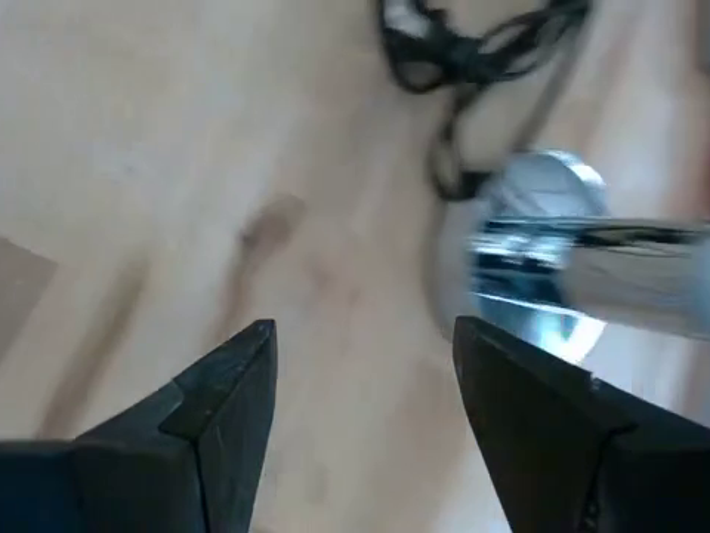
Please tell me whether the point at [132, 270] or the point at [653, 61] is farther from the camera.
Answer:
The point at [653, 61]
depth of the point at [187, 206]
Use meters.
Answer:
0.152 metres
Can you tell me which is farther away, the point at [482, 323] or the point at [198, 274]?
Answer:
The point at [198, 274]
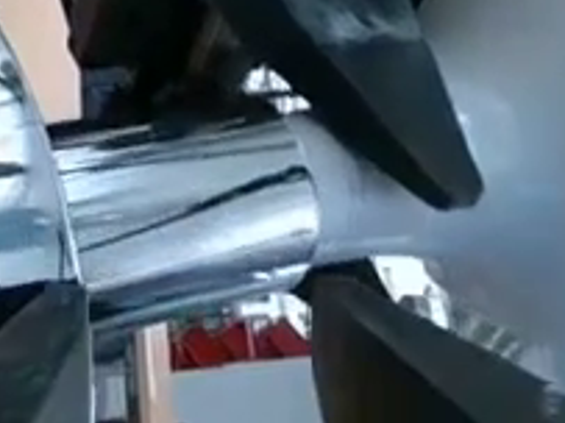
Please tell me whether the point at [73, 20] or the point at [441, 121] is farther from the camera.
Answer:
The point at [73, 20]
depth of the point at [296, 237]
Use meters.
Answer:
0.174 metres
Can you tell me which is farther away, the point at [274, 187] or the point at [399, 407]?
Answer:
The point at [274, 187]
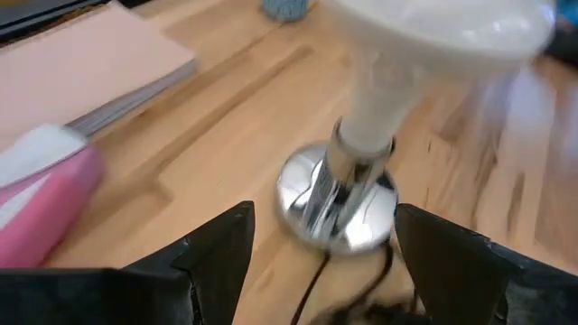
Please tell me whether the point at [134, 118] or the point at [159, 295] is farther from the camera.
Answer:
The point at [134, 118]
depth of the point at [336, 158]
Use meters.
Answer:
0.186 metres
Can you tell me which is farther away, the point at [265, 187] or the point at [90, 305]?
Answer:
The point at [265, 187]
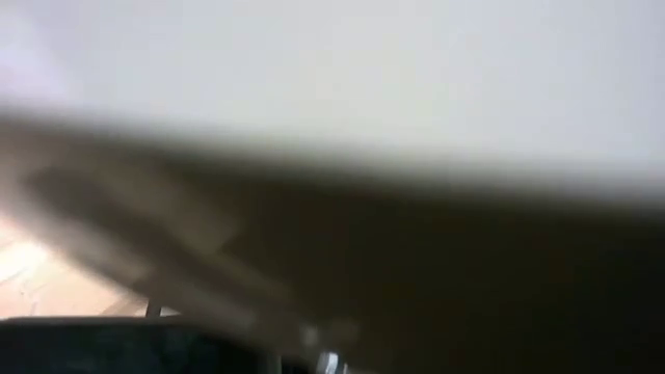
Please tell me whether the point at [68, 295] or the point at [52, 324] is farther from the camera.
Answer:
The point at [68, 295]
depth of the point at [14, 268]
Use meters.
Answer:
0.135 metres
Can you tell me which is farther away, the point at [46, 262] or the point at [47, 332]?
Answer:
The point at [46, 262]
